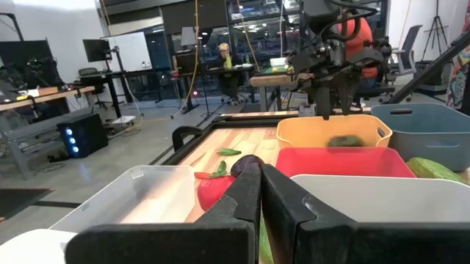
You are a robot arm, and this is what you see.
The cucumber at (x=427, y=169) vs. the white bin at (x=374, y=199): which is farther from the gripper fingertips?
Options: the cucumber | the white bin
the cucumber
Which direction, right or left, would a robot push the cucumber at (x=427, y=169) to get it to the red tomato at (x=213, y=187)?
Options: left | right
left
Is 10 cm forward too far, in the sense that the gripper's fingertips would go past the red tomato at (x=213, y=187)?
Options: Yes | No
No
